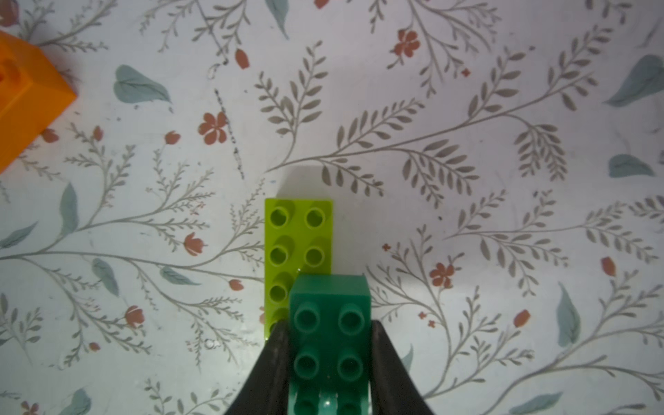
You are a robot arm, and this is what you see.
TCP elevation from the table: 3 centimeters
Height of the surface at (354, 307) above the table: 4 centimeters
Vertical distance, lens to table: 13 centimeters
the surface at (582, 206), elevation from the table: 0 centimeters
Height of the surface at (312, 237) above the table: 2 centimeters
